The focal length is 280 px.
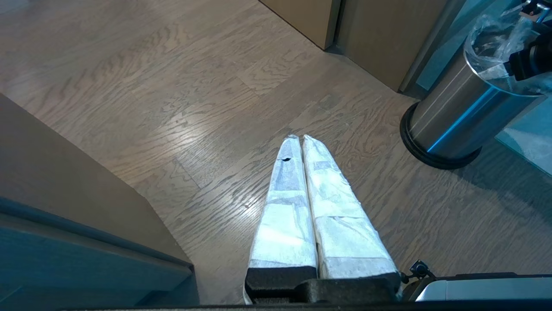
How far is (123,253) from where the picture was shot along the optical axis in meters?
0.39

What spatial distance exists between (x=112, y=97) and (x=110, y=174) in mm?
435

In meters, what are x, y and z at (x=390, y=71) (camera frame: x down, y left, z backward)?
(-0.283, -0.361, -0.880)

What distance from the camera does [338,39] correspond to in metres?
0.98

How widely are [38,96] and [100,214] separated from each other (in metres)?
0.86

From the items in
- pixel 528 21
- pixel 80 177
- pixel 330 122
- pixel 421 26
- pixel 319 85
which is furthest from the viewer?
pixel 319 85

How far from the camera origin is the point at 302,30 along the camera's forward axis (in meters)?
1.03

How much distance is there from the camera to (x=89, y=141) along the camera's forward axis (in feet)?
2.83

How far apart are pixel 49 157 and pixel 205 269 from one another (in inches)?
17.38

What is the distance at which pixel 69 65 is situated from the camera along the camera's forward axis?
1.01m

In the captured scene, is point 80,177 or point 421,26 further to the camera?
point 421,26

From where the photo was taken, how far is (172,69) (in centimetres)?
98.7

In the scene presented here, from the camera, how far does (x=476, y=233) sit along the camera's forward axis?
2.347 feet

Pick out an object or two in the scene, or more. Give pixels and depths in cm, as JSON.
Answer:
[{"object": "steel bin", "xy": [457, 116], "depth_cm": 64.1}]

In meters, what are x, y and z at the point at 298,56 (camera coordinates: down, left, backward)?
(-0.375, -0.079, -0.999)

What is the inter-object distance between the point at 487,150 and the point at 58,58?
1.48 metres

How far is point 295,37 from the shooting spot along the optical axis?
104.4cm

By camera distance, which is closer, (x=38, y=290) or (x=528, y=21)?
(x=38, y=290)
